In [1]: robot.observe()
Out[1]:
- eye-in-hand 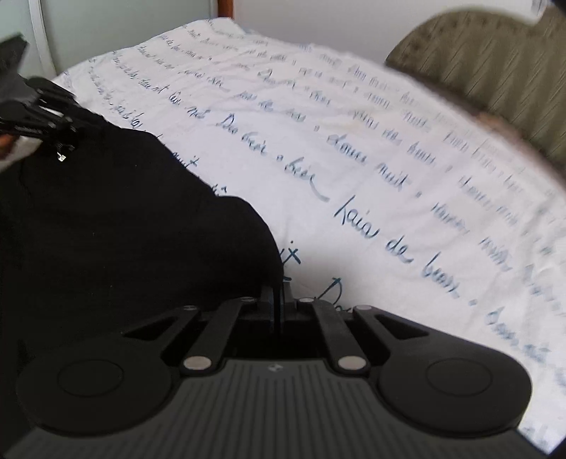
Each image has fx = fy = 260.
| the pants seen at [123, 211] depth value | 17 cm |
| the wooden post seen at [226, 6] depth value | 88 cm |
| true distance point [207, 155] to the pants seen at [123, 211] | 9 cm |
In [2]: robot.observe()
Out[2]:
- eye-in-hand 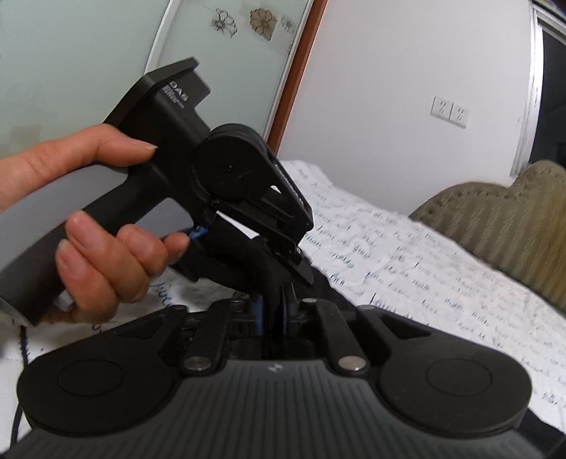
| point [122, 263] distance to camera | 9 cm |
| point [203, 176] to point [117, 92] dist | 68 cm |
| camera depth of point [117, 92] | 59 cm |
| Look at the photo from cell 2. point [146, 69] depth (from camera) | 62 cm |
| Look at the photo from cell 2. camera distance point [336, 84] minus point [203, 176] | 97 cm |
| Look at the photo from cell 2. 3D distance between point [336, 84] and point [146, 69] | 89 cm |
